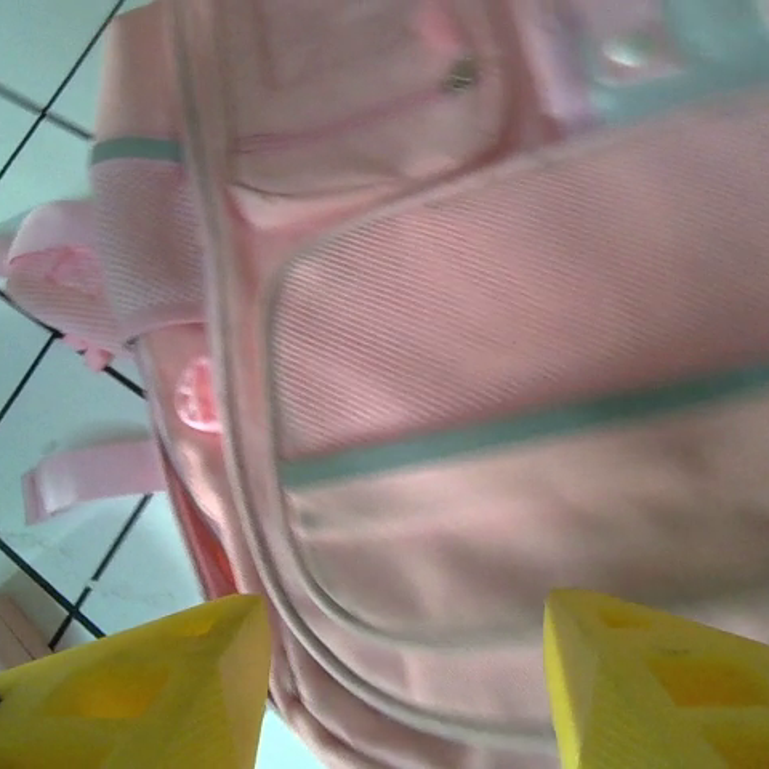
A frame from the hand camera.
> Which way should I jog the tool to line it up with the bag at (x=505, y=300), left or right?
Right.
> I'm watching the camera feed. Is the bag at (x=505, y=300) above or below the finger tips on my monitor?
Above.
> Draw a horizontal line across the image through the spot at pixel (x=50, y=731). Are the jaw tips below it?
No.
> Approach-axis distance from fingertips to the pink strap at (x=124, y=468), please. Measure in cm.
18.0 centimetres.
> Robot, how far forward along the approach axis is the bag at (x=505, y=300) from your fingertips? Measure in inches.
4.6 inches.
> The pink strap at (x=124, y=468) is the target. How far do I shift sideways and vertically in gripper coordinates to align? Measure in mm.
127 millimetres to the left and 92 millimetres down.
